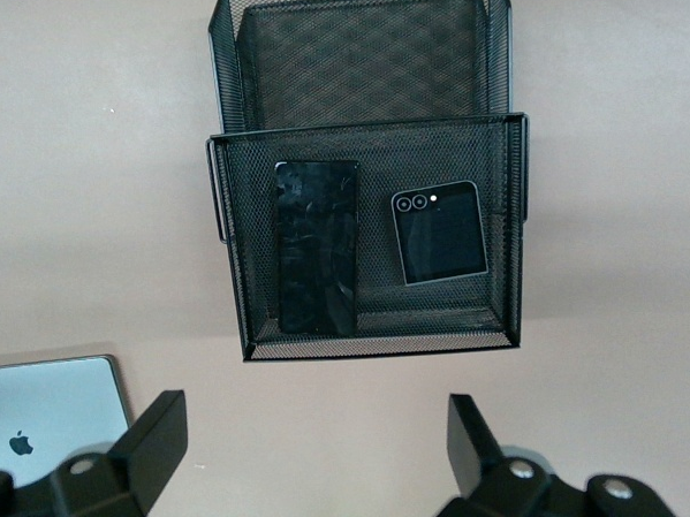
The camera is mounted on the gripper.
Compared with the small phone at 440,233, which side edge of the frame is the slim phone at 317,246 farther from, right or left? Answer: right
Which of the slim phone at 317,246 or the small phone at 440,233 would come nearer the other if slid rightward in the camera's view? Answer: the slim phone
